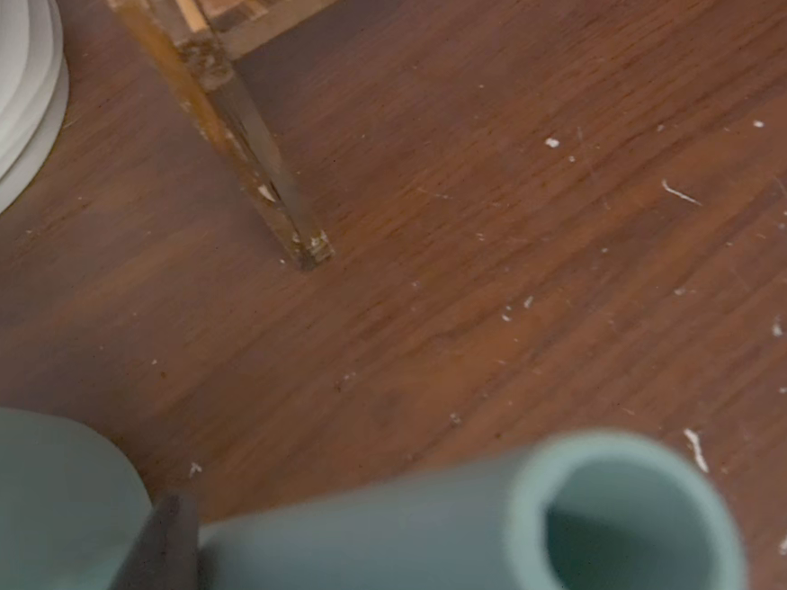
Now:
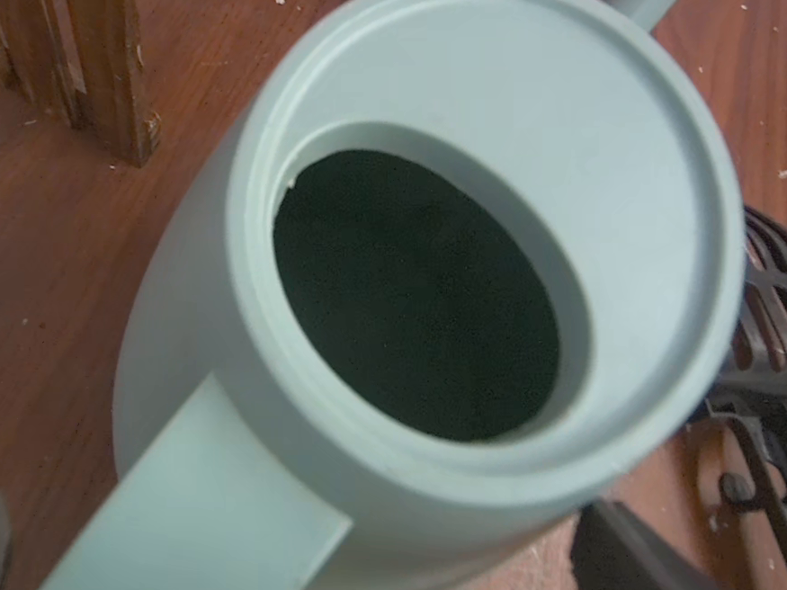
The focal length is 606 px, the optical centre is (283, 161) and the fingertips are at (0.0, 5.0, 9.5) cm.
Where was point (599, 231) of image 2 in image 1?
out of view
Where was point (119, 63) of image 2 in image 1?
[253, 195]
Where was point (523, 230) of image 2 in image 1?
out of view
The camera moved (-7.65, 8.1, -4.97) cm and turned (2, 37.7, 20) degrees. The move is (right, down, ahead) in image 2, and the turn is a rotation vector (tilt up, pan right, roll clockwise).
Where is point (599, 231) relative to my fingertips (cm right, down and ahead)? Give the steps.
Same point in image 1: out of view, so can't triangulate
Estimated depth ≈ 10.2 cm
Right of the camera = (x - centre x) * depth / focal length = (599 - 283) * 10.2 / 606 = 5.3 cm
Down from the camera = (y - centre y) * depth / focal length = (231 - 161) * 10.2 / 606 = 1.2 cm
Offset = (right, down, depth) - fingertips = (5.3, 1.2, 10.2) - (0.0, 5.0, 9.5) = (5.3, -3.8, 0.7) cm
Would the fingertips close on that exact spot? no
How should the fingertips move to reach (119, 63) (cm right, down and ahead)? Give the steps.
Same point in image 1: (253, 195)
Lens distortion: small
Corrected for the turn = (253, 195) rotated by (-2, -37.7, -20) degrees = (-199, 326)
Shift in x = -199 - 119 = -318 px
Pixels from centre = -199 - 283 = -482 px
Depth = (focal length * move right - pixels from centre * move ahead) / shift = (606 * (-7.65) - (-482) * (-4.97)) / (-318) = (-4635.9 - 2395.54) / (-318) = -7031.44 / (-318) = 22.1 cm
Right of the camera ≈ -6.0 cm
Down from the camera ≈ -3.3 cm
Offset = (right, down, depth) - fingertips = (-6.0, -3.3, 22.1) - (0.0, 5.0, 9.5) = (-6.0, -8.3, 12.6) cm
Would the fingertips close on that exact spot? no
